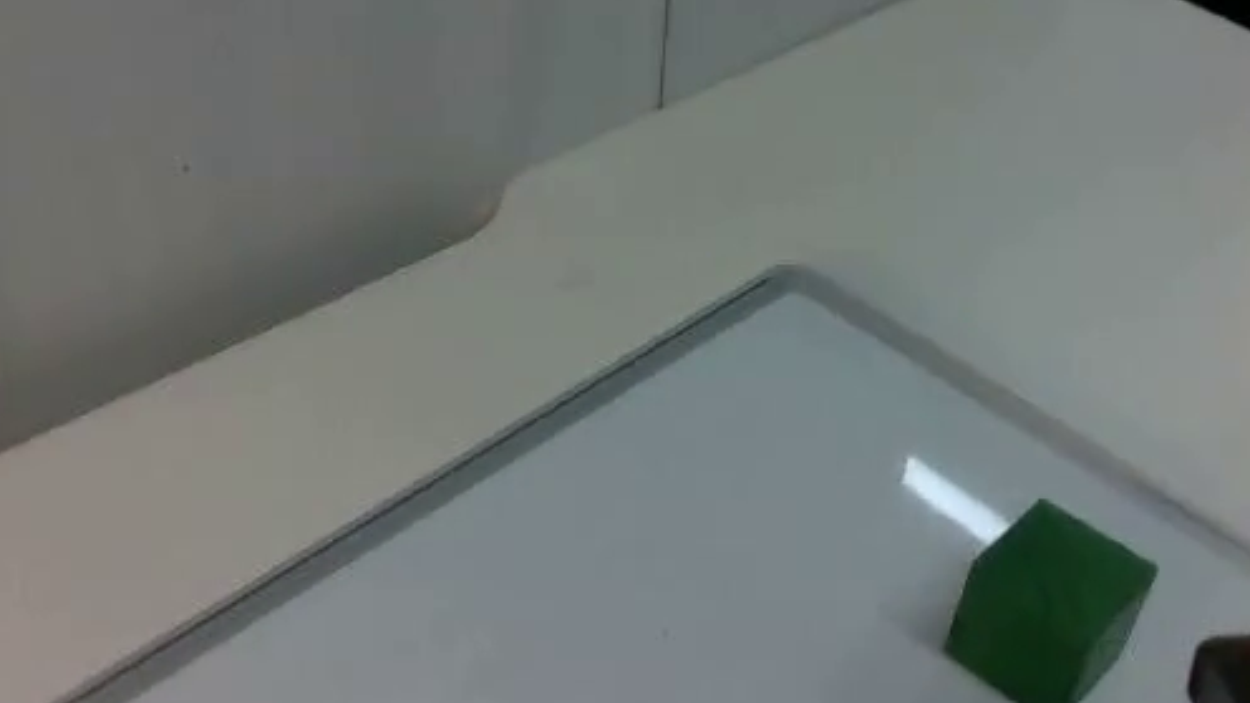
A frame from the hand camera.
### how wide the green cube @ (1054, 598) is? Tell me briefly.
Probably around 0.065 meters.

